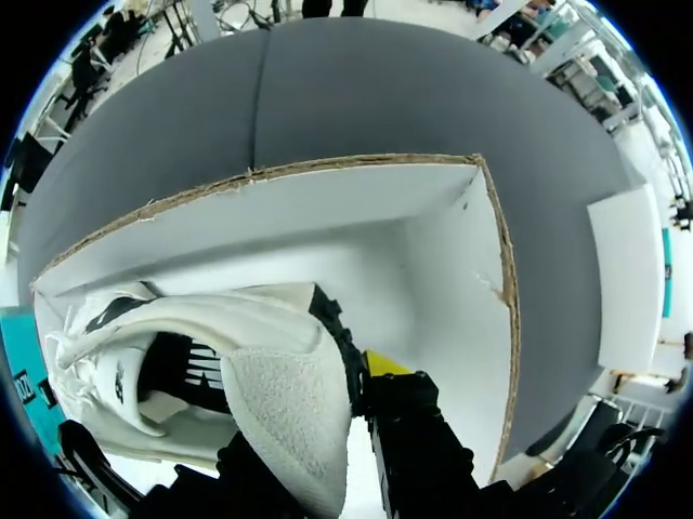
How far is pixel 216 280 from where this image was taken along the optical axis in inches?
5.85

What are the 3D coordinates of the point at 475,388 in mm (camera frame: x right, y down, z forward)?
(63, 61, 89)

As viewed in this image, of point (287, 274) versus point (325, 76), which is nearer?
point (287, 274)

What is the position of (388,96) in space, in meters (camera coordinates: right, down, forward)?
(0.040, -0.170, 0.180)

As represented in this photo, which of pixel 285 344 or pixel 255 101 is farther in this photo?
pixel 255 101

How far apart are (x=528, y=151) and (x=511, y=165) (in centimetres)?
6.0

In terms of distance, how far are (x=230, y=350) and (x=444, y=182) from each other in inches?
3.91

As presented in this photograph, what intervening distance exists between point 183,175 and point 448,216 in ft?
0.703

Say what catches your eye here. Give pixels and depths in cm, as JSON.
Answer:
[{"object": "white shoebox", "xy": [433, 249], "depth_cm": 12.0}]

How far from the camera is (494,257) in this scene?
0.073 m

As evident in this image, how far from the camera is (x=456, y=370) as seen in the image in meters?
0.108

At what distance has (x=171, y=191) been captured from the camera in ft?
0.507

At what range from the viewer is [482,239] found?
0.257 ft

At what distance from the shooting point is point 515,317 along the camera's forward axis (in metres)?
0.067

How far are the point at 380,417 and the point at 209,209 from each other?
3.78 inches

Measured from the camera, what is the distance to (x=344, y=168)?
65 mm

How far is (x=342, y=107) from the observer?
0.572 ft

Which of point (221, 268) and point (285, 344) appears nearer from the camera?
point (285, 344)
